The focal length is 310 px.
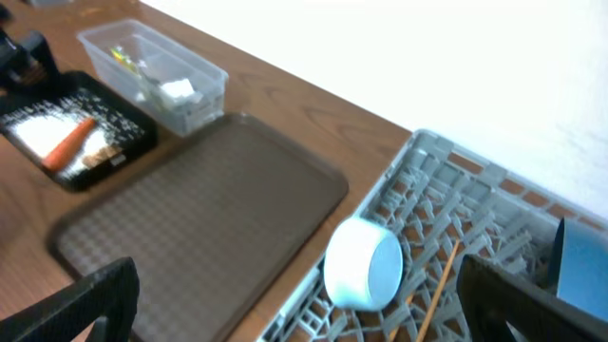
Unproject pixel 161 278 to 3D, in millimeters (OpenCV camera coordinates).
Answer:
(-191, 150, 420)

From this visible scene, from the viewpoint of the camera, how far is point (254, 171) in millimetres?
568

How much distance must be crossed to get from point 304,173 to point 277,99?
235 millimetres

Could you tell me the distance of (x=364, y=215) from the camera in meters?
0.453

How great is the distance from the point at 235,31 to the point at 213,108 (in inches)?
13.11

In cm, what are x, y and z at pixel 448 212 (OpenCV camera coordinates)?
(25.5, 7.4, 53.0)

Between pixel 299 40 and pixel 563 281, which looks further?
pixel 299 40

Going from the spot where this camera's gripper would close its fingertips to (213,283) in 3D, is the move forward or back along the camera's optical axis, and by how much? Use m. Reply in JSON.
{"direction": "forward", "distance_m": 0.331}

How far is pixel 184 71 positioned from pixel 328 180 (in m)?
0.398

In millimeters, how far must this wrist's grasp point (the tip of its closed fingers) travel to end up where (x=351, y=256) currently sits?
271

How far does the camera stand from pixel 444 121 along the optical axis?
25.85 inches

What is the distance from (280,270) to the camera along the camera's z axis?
17.63 inches

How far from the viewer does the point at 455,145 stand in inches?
21.27

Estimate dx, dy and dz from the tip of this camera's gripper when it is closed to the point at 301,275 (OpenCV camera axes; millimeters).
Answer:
(1, 120, 357)

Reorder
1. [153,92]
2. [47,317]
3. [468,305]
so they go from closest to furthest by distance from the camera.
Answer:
[47,317] → [468,305] → [153,92]

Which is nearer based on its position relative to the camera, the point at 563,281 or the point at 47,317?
the point at 47,317

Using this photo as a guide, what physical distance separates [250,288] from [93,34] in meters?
0.610

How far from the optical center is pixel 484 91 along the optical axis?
0.579m

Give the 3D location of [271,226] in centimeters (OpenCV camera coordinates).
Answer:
(-4.8, 9.2, 49.7)

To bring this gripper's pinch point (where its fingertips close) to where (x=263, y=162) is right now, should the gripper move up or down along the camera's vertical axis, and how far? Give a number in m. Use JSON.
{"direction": "up", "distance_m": 0.047}

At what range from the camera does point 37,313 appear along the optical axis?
6.3 cm

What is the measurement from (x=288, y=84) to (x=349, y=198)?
0.364 m

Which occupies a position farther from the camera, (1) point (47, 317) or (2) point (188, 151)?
(2) point (188, 151)

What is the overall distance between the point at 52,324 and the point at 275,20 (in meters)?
0.783

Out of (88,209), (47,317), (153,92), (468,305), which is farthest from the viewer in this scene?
(153,92)

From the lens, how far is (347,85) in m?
0.739

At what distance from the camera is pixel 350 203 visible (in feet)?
1.808
